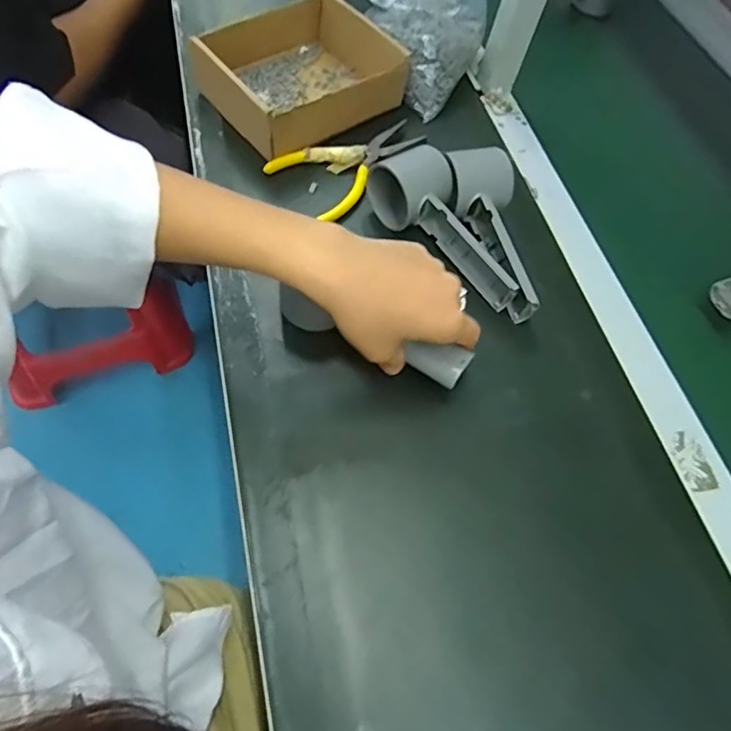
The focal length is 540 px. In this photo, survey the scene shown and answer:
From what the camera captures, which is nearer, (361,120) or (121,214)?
(121,214)

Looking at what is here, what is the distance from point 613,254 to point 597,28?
317 mm

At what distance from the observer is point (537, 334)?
0.432 meters

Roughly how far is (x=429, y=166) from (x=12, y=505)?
0.369m

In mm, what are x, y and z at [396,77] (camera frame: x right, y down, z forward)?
(30, -275, 517)

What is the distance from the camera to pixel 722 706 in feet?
1.091

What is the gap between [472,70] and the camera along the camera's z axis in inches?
23.51

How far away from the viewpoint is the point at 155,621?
1.299 ft

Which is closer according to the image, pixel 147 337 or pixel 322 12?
pixel 322 12

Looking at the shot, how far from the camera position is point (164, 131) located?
2.330 ft

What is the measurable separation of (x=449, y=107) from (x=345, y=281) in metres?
0.353

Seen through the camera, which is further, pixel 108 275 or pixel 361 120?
pixel 361 120

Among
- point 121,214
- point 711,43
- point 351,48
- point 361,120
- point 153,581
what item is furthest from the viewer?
point 711,43

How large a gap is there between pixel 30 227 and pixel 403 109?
0.405 metres

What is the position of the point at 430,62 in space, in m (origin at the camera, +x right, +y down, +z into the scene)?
(0.063, -0.297, 0.535)

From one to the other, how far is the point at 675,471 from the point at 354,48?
52.3 cm

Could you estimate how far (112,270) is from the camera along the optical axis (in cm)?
28.0

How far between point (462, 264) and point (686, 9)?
1.776 ft

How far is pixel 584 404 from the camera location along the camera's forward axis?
16.02 inches

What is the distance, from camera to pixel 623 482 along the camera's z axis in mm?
389

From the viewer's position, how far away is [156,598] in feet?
1.287

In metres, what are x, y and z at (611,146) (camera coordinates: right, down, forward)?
(0.365, -0.324, 0.815)

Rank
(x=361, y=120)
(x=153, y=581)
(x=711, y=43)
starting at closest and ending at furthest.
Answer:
(x=153, y=581), (x=361, y=120), (x=711, y=43)
